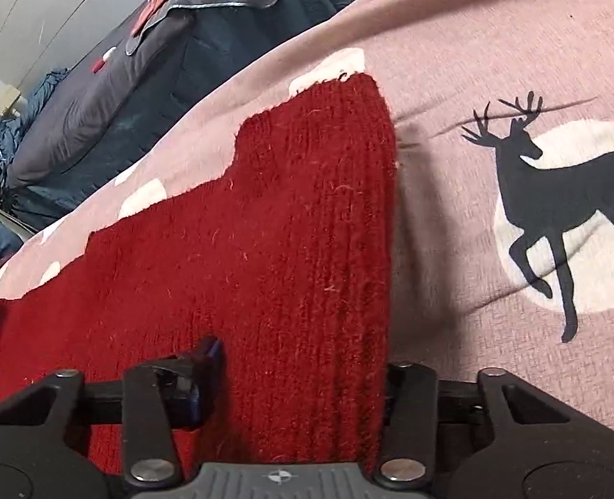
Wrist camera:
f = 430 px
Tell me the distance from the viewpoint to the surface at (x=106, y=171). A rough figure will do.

It's about 107 centimeters away.

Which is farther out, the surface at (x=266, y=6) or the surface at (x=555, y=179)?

My answer is the surface at (x=266, y=6).

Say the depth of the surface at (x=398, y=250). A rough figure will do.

The depth is 16 centimeters.

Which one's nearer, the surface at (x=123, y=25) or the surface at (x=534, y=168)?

The nearer one is the surface at (x=534, y=168).

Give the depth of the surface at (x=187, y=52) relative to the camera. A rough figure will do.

Approximately 67 centimeters.

